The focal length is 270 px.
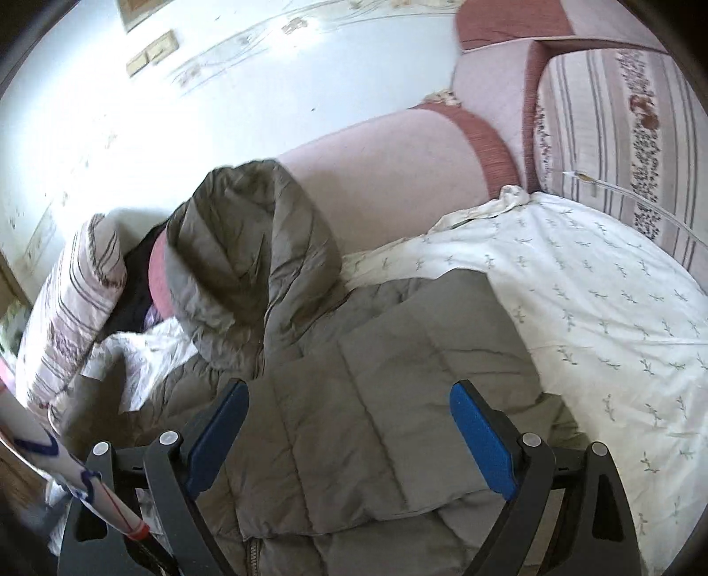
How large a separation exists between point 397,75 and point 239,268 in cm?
63.3

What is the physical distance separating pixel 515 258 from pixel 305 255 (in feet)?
0.911

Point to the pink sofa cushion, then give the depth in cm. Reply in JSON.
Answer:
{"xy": [389, 177], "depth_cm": 41.6}

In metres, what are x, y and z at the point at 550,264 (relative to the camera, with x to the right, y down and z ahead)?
(0.257, -0.052, 0.277)

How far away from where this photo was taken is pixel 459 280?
0.757ft

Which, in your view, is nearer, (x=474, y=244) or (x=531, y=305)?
(x=531, y=305)

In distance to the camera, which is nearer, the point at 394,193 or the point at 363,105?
the point at 394,193

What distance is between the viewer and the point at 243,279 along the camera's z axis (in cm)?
39.9

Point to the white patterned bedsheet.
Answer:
[596,311]

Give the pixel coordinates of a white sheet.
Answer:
(620, 311)

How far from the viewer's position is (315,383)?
0.235 metres

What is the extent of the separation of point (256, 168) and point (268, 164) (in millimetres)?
19

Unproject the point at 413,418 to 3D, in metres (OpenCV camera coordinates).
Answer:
(0.043, 0.076, 0.169)

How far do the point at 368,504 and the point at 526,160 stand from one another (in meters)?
0.605

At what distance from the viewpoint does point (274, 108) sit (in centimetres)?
53.3

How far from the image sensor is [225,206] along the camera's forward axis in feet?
1.181

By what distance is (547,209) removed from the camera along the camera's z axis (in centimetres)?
36.3

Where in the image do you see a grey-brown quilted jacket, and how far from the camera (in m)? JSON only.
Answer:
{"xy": [355, 399], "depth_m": 0.207}

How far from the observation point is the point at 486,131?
0.415 metres

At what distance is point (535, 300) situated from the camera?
250 mm

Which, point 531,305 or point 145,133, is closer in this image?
point 531,305
